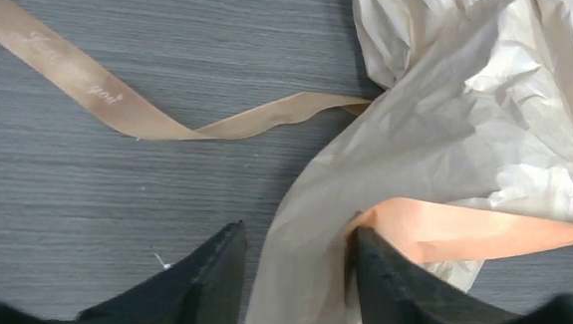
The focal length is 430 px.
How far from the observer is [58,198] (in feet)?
0.837

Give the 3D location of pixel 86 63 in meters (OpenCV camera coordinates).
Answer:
(-0.120, -0.059, 0.266)

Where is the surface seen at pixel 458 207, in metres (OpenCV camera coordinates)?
(0.059, 0.016, 0.143)

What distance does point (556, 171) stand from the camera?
15.4cm

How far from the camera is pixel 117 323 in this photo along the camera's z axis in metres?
0.067

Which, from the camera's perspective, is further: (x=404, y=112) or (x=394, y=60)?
(x=394, y=60)

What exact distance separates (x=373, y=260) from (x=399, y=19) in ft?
0.604

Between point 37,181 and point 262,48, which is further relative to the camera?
point 262,48

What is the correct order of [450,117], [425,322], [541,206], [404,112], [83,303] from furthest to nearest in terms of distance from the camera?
1. [83,303]
2. [404,112]
3. [450,117]
4. [541,206]
5. [425,322]

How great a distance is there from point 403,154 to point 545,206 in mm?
56

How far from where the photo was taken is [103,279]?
25.4 cm

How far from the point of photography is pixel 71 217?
255mm

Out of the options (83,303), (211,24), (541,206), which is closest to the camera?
(541,206)

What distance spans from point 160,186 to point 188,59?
0.082 m

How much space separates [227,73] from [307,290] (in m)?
0.167

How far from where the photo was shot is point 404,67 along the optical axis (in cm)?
26.1

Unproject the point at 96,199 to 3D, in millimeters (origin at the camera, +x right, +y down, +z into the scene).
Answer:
(-113, 23, 259)

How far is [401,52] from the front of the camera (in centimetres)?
26.1

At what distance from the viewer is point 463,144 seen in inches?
6.32

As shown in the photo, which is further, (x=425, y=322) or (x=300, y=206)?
(x=300, y=206)

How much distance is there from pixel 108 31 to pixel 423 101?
0.639ft

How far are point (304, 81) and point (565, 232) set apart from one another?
7.21 inches

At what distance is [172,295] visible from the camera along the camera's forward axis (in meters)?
0.087
